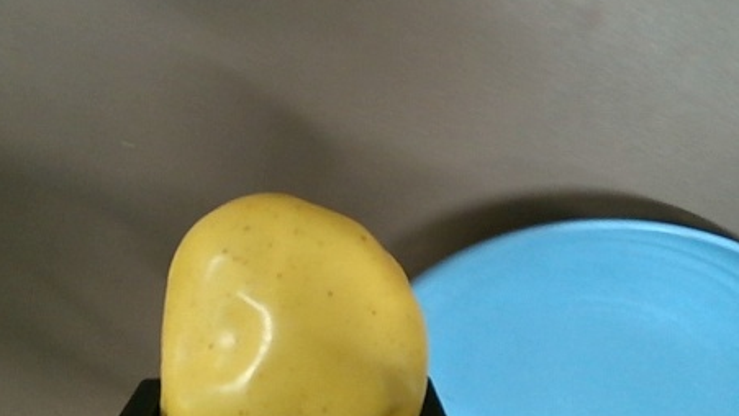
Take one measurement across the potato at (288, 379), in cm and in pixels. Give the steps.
True span ~ 5.6 cm
Endpoints: (161, 379), (426, 379)
Apparent span = 426 - 161 = 265 px
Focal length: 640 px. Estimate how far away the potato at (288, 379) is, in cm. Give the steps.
Distance from the camera = focal length * true span / apparent span = 640 * 5.6 / 265 = 13.5 cm
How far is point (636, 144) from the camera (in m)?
0.211
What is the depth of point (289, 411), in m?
0.123
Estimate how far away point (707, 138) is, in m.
0.206
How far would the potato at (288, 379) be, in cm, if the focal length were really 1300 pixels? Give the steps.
Distance from the camera = focal length * true span / apparent span = 1300 * 5.6 / 265 = 27.5 cm
